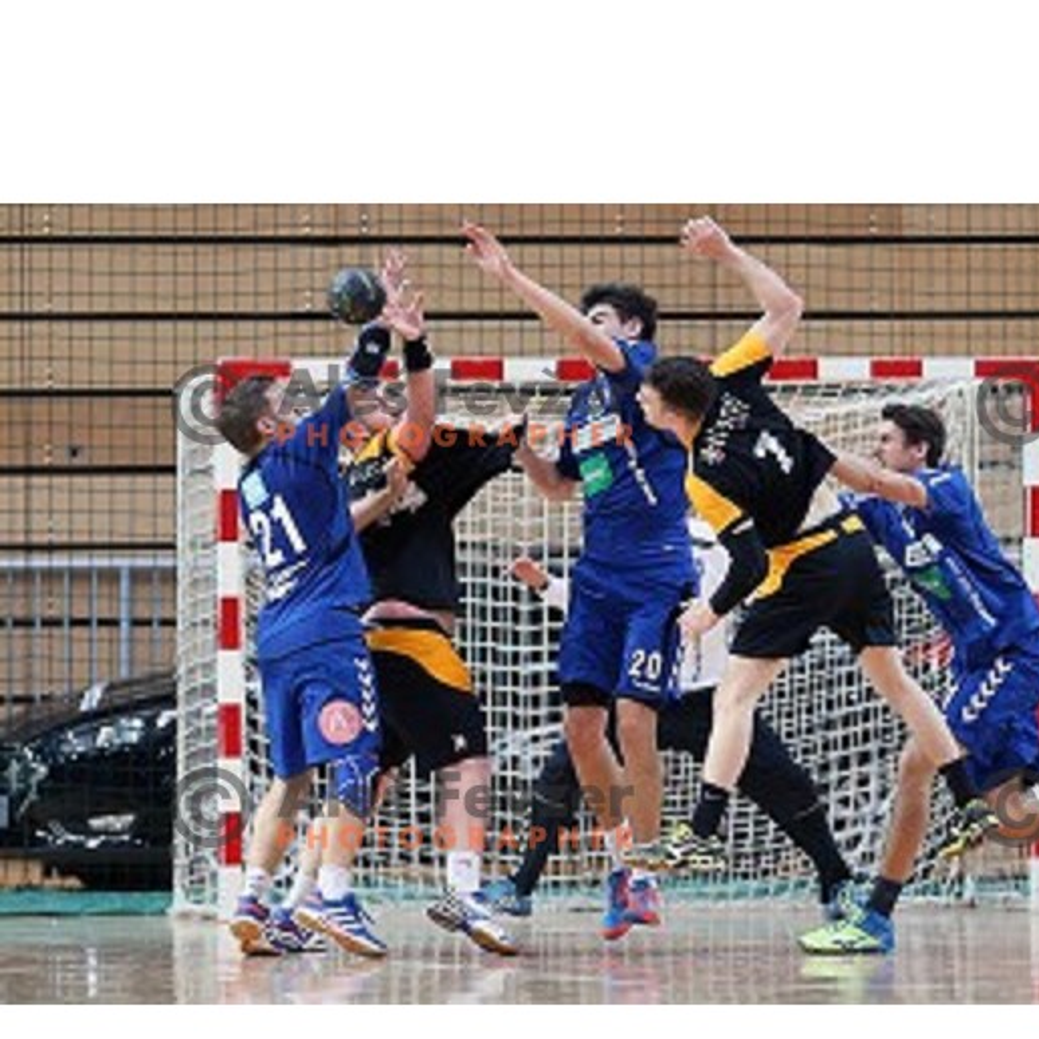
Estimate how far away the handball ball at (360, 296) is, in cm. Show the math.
Endpoints: (356, 266), (356, 326)
Real span ~ 18.1 cm
Apparent span = 326 - 266 = 60 px
Focal length ~ 5420 px
Distance = focal length * real span / apparent span = 5420 * 18.1 / 60 = 1635.0 cm
